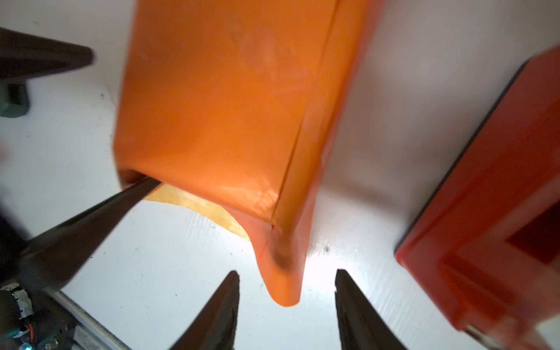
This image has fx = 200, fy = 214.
Point [175, 255] is how far from the camera? No need to be exact. Reply in plain English.
=> 21 centimetres or so.
Point [415, 334] is how far from the camera? No need to be exact. Reply in plain English.
=> 15 centimetres or so.
Point [390, 164] is how far from the camera? No need to be exact. Reply in plain English.
=> 15 centimetres or so.
Point [409, 139] is how far from the camera? No need to be exact. Reply in plain English.
=> 14 centimetres or so.
Point [460, 19] is how far from the camera? No need to be exact. Reply in plain English.
=> 13 centimetres or so.
Point [444, 106] is how far from the camera? No need to be exact. Reply in plain English.
=> 13 centimetres or so.
How far is point [210, 281] from where the picture was taken? No need to be exact. Reply in plain English.
=> 20 centimetres, roughly.
Could you tell me how far apart point [460, 19] and point [409, 139] really are? No need to be exact. Reply in plain English.
=> That's roughly 8 centimetres.
